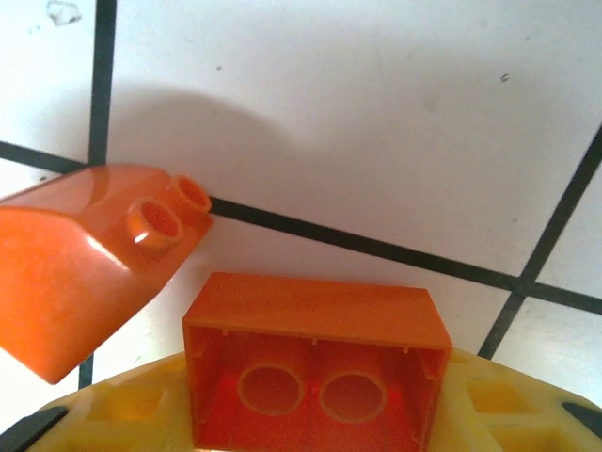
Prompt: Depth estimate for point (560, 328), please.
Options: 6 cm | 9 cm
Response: 9 cm

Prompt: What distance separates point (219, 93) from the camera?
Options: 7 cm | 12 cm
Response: 7 cm

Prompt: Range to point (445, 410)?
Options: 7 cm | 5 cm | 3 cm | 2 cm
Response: 7 cm

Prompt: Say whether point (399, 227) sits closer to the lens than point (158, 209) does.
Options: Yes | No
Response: No

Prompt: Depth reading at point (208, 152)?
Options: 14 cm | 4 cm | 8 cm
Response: 8 cm

